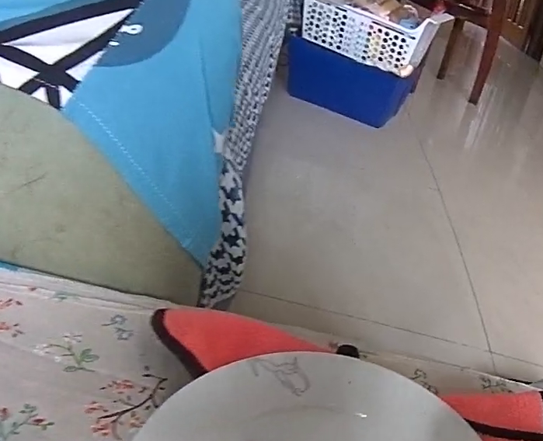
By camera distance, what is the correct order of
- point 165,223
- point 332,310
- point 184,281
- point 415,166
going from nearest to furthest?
point 165,223 → point 184,281 → point 332,310 → point 415,166

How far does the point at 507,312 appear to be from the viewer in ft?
3.537

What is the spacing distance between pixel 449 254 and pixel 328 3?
2.745ft

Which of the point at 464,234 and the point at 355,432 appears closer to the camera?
the point at 355,432

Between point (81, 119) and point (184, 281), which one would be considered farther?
point (184, 281)

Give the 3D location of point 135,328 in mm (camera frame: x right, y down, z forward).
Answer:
(-85, 67, 352)

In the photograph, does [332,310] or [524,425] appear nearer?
[524,425]

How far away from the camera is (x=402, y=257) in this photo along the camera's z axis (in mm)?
1141

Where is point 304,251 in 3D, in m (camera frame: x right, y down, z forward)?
(0.060, 0.057, 1.068)

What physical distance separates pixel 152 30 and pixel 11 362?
8.14 inches

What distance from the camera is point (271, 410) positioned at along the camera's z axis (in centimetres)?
28.8

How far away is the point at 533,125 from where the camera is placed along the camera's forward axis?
241.1 cm

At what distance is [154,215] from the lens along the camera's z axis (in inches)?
14.18

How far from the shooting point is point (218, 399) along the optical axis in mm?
283

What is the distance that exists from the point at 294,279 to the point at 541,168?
52.80 inches

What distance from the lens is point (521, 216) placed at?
150.0cm

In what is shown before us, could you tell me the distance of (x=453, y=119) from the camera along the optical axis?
2068mm

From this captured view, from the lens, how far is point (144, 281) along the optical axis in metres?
0.386

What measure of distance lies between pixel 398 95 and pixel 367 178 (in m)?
0.482

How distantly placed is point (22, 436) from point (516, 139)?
2207 millimetres

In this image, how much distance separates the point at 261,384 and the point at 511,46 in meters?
4.726

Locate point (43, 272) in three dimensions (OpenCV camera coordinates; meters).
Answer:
(-0.159, 0.034, 0.384)

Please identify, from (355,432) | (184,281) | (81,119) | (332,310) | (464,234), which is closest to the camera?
(355,432)
